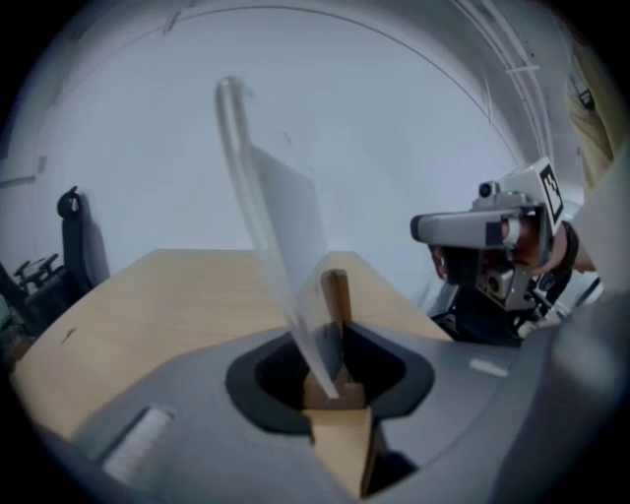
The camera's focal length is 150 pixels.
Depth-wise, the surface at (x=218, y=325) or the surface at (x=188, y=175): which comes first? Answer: the surface at (x=218, y=325)
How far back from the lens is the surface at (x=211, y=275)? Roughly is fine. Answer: ~0.42 m
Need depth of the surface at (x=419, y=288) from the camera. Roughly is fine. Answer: ~1.00 m
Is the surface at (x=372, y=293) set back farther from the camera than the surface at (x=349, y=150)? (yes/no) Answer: no
